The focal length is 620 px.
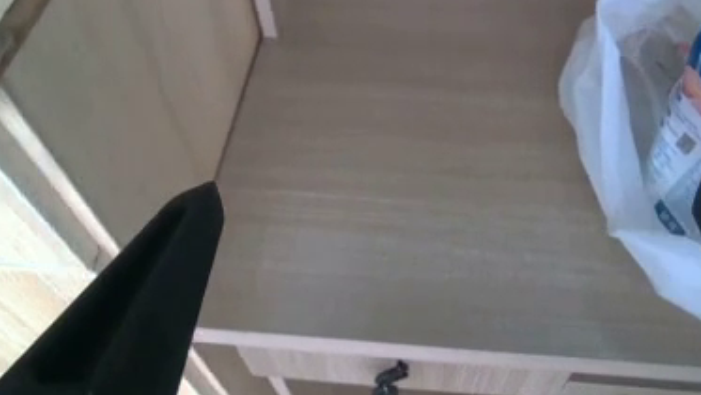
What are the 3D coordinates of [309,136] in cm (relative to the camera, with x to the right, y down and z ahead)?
(-3.6, -5.4, 57.4)

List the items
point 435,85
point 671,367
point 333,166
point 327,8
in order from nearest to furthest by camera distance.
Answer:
point 671,367 < point 333,166 < point 435,85 < point 327,8

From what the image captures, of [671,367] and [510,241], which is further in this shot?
[510,241]

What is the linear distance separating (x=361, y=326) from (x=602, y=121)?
0.237 m

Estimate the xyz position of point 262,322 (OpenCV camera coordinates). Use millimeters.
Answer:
(-64, 93, 466)

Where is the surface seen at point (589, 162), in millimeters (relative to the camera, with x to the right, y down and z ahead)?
(186, -27, 475)

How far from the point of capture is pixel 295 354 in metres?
0.525

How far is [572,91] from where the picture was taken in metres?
0.542

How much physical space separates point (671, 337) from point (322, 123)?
13.52 inches

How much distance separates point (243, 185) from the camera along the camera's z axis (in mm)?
543

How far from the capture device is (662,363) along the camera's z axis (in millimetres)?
423

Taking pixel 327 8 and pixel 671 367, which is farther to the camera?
pixel 327 8

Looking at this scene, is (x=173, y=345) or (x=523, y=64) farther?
(x=523, y=64)

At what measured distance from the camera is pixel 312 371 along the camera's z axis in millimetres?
562

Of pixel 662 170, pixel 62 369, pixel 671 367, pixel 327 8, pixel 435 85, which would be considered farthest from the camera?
pixel 327 8

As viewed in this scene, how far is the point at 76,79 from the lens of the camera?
33.8 centimetres

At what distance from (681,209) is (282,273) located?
0.314 meters

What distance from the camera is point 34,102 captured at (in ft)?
1.000

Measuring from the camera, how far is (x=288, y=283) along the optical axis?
0.485 meters

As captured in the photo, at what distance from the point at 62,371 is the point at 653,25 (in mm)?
613

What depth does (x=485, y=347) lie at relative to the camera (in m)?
0.441

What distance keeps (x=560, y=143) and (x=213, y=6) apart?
319 mm

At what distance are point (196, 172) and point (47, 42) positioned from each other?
206 millimetres
